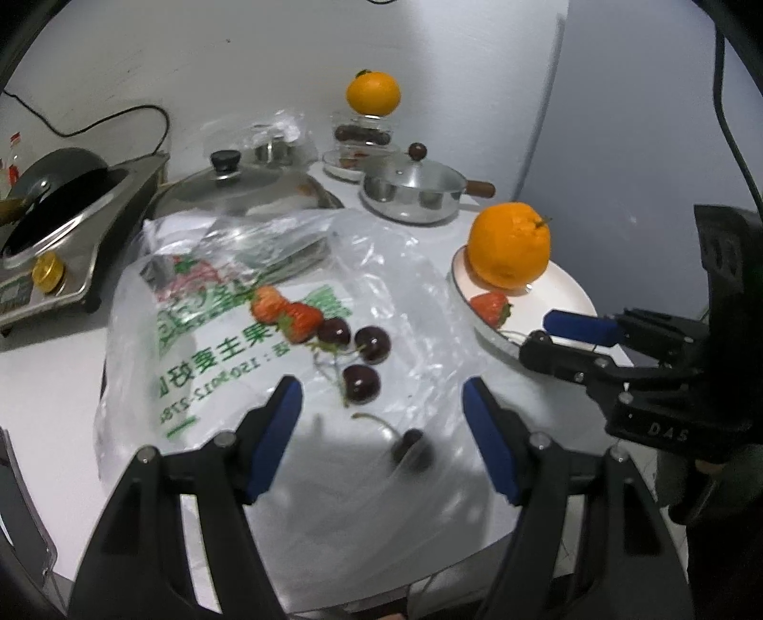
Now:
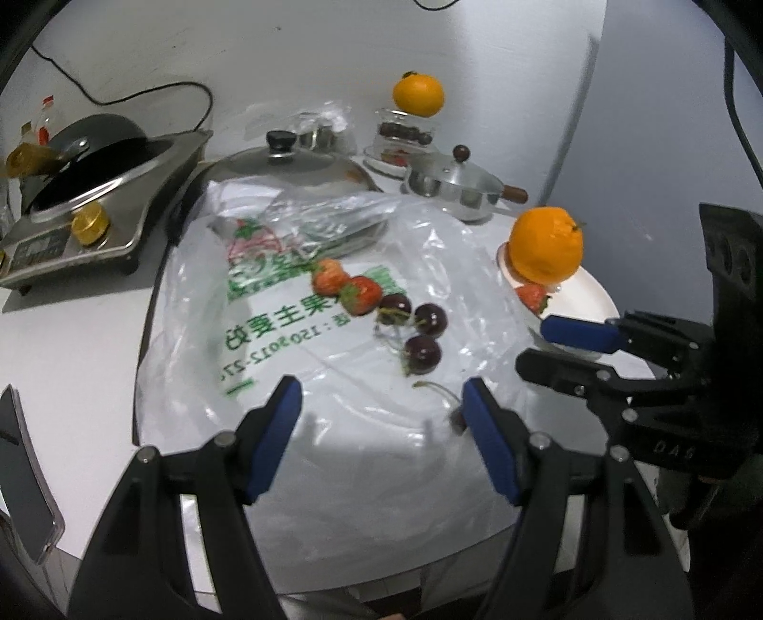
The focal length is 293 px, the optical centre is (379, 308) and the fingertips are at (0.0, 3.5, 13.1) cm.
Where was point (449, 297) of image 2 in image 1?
[393, 317]
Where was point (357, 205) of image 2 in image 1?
[289, 227]
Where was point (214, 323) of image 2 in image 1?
[153, 364]
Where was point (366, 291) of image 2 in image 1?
[300, 319]
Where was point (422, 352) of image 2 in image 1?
[357, 383]
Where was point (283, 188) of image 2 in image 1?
[221, 215]
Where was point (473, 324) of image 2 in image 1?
[418, 345]
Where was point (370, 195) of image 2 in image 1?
[303, 214]
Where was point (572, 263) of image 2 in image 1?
[537, 264]
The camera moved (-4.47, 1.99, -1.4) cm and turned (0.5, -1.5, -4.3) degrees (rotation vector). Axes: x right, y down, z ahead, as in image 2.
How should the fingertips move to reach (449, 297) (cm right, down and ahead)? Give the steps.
Same point in image 1: (393, 317)
Lens distortion: small
Corrected for the turn = (393, 317) rotated by (-0.5, 1.5, 4.3) degrees = (400, 321)
Disparity in x = 400 - 449 = -49 px
Pixels from centre = 400 - 379 = 21 px
Depth = (focal length × move right - pixels from centre × move ahead) / disparity = (293 × (-4.47) - 21 × (-1.4)) / (-49) = (-1309.71 - (-29.4)) / (-49) = -1280.31 / (-49) = 26.1 cm
Right of the camera = (x - centre x) × depth / focal length = (449 - 379) × 26.1 / 293 = 6.2 cm
Down from the camera = (y - centre y) × depth / focal length = (297 - 308) × 26.1 / 293 = -1.0 cm
From the fingertips = (right, down, depth) - fingertips = (6.2, -1.0, 26.1) - (0.0, 3.5, 13.1) = (6.2, -4.5, 13.0) cm
Between the fingers? no
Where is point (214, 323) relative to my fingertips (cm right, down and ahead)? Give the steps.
Same point in image 1: (153, 364)
Lens distortion: too large to triangulate
Estimated depth ≈ 15.8 cm
Right of the camera ≈ -10.1 cm
Down from the camera ≈ 0.9 cm
From the fingertips = (right, down, depth) - fingertips = (-10.1, 0.9, 15.8) - (0.0, 3.5, 13.1) = (-10.1, -2.6, 2.7) cm
Between the fingers? no
